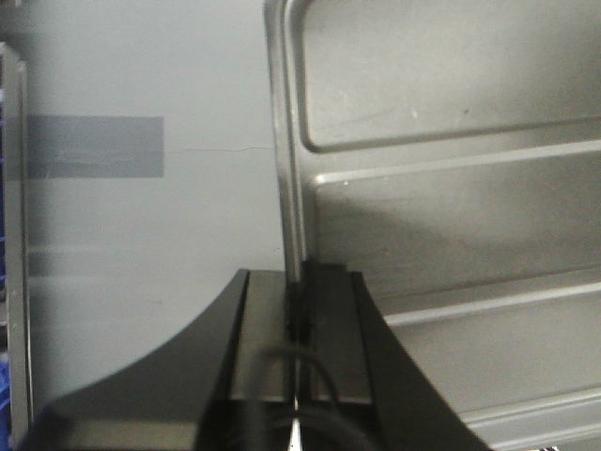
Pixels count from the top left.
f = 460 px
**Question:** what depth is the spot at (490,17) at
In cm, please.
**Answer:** about 13.1 cm

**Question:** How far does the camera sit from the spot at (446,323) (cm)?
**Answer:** about 14.7 cm

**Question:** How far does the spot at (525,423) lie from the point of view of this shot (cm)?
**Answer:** about 15.2 cm

